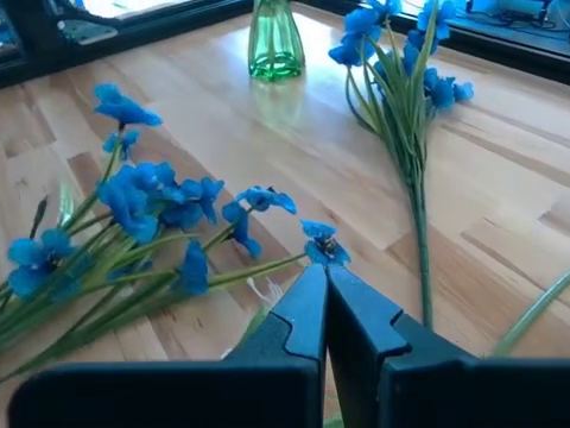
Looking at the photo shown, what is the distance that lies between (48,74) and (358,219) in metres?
0.45

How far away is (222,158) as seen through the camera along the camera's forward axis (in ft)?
1.04

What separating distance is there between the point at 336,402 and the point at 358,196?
0.14 metres

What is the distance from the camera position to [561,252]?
0.709 ft

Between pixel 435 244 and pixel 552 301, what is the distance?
65 millimetres

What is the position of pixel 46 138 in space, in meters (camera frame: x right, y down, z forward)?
(-0.226, -0.072, 0.370)

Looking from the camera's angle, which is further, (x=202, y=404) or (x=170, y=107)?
(x=170, y=107)

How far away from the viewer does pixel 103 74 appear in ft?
1.55

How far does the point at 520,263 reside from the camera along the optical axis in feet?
0.70

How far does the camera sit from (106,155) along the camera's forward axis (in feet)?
1.11

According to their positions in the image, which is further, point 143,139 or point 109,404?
point 143,139

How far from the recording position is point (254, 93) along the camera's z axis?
399 millimetres

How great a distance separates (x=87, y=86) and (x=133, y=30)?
130mm

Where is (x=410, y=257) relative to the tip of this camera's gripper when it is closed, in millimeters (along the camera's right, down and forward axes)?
(60, 6, 116)

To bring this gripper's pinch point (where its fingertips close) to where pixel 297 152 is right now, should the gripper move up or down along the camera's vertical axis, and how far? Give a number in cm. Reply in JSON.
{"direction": "up", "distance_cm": 6.9}

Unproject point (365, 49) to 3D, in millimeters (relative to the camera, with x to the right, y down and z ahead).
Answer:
(69, -142, 332)

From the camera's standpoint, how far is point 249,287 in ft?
0.72

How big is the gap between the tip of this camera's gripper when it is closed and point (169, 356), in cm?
12.2

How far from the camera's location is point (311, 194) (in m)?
0.28

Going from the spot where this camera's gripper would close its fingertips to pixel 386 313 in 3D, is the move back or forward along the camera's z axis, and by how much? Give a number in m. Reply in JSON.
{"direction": "back", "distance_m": 0.034}

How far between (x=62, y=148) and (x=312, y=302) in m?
0.35

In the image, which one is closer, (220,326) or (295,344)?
(295,344)

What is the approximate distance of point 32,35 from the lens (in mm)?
463

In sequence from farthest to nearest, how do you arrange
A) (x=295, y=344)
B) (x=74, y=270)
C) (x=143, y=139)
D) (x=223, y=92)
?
(x=223, y=92) → (x=143, y=139) → (x=74, y=270) → (x=295, y=344)

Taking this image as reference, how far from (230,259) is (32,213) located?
0.541ft

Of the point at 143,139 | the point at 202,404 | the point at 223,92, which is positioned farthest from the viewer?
the point at 223,92

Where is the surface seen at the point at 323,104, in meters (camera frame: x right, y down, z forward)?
(0.037, -0.106, 0.371)
